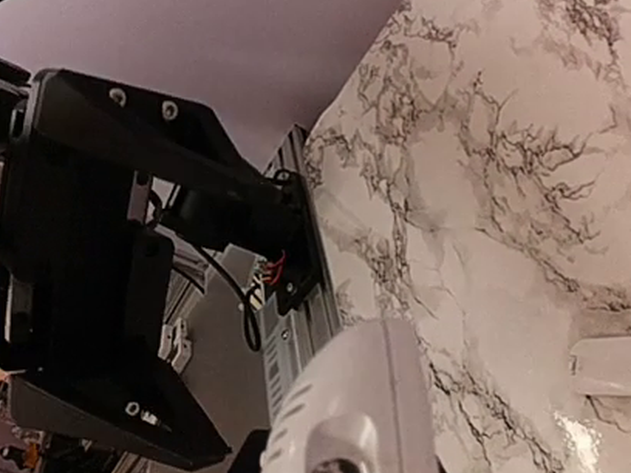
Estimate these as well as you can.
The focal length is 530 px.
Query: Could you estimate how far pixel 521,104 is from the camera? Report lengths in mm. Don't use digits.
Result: three hundred forty-three millimetres
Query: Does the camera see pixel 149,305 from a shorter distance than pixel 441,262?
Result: yes
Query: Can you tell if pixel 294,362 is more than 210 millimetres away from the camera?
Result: yes
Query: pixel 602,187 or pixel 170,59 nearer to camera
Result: pixel 602,187
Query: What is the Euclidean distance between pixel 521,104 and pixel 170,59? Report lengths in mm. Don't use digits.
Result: four hundred eighty-six millimetres
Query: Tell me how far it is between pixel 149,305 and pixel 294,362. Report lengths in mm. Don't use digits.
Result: three hundred six millimetres
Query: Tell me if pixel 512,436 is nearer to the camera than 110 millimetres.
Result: no
